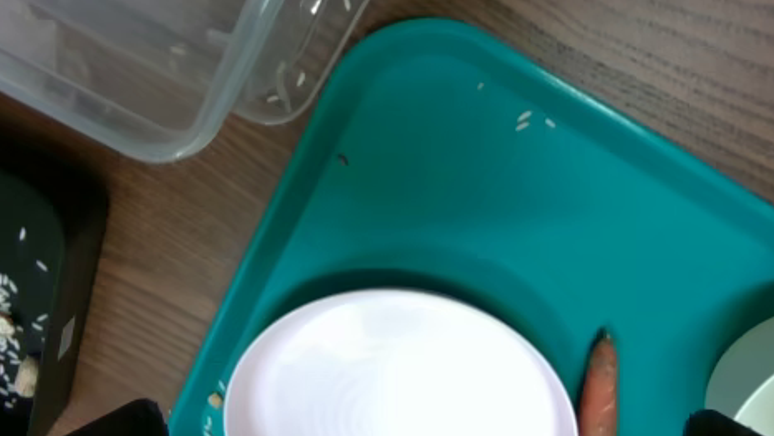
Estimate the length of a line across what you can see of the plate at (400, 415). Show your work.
Physical size ≈ 18.1 cm
Edges: (224, 412), (572, 412)
Size in pixels = 572 − 224 = 348 px
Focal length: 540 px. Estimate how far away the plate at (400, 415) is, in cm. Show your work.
Distance = focal length × physical size / size in pixels = 540 × 18.1 / 348 = 28.1 cm
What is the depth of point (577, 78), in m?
0.23
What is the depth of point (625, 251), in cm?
25.7
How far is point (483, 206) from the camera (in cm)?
25.4
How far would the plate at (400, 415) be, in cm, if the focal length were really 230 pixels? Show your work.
Distance = focal length × physical size / size in pixels = 230 × 18.1 / 348 = 12.0 cm
